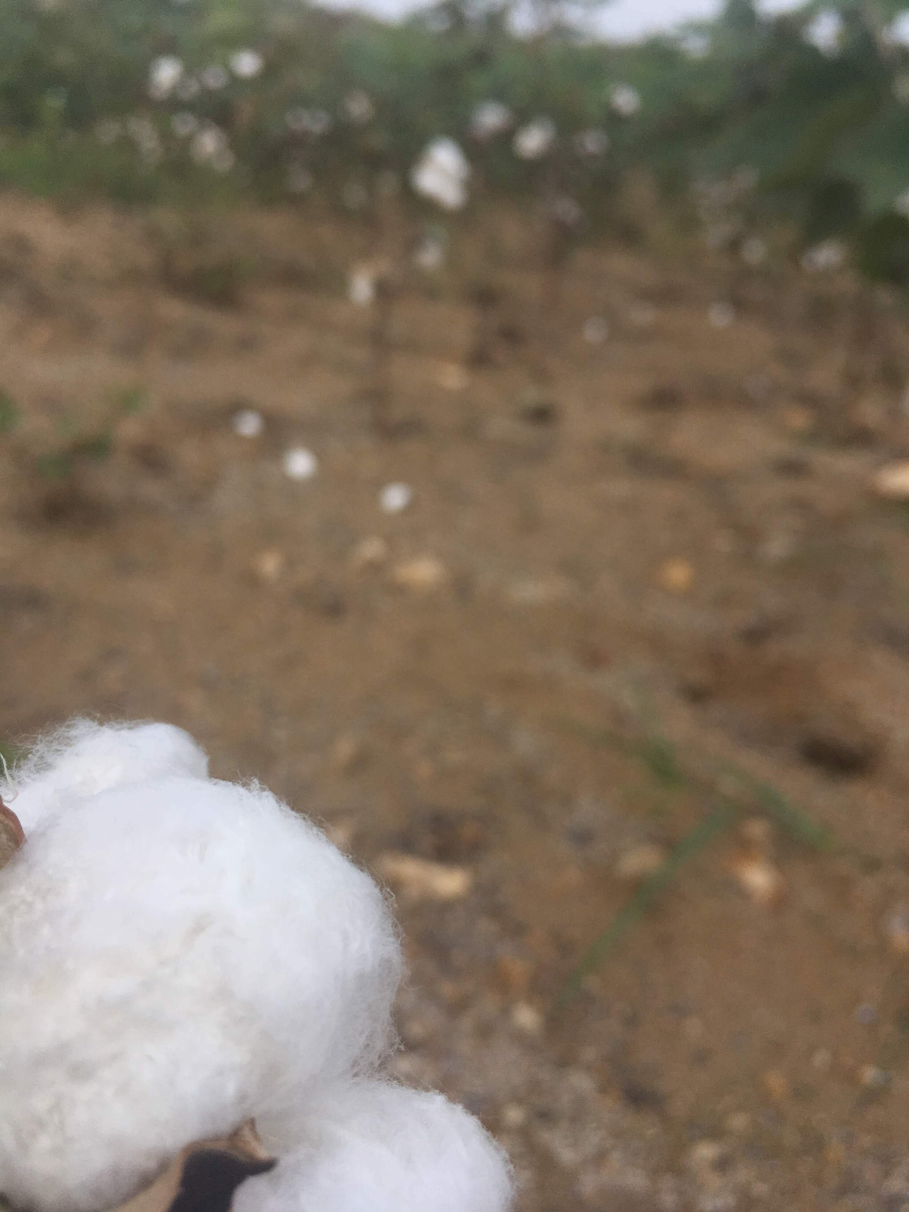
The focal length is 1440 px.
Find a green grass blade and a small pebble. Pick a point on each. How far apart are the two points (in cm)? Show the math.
Green grass blade: at (647, 897), depth ≈ 65.3 cm
Small pebble: at (424, 878), depth ≈ 65.8 cm
Offset in the image plane ≈ 10.1 cm
Depth offset = 65.8 − 65.3 = 0.5 cm
Total distance = √(offset in the image plane² + depth offset²) = √(10.1² + 0.5²) = 10.1 cm
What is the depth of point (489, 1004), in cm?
60.8
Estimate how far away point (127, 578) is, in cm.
84.9
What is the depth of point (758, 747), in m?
0.745
